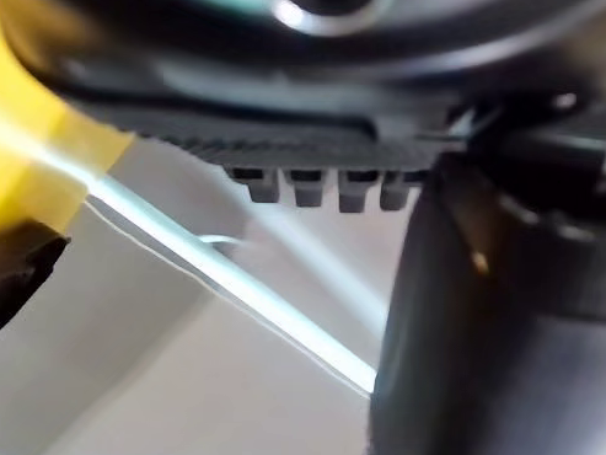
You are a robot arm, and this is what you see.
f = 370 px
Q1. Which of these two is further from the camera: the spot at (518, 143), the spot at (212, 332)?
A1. The spot at (212, 332)

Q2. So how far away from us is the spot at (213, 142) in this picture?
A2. 70 mm

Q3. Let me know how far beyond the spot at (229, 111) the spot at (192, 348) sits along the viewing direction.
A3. 167 mm

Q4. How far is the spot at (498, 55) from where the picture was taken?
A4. 48 mm

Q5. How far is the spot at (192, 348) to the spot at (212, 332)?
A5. 16 mm

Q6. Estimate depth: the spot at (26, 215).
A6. 145 mm

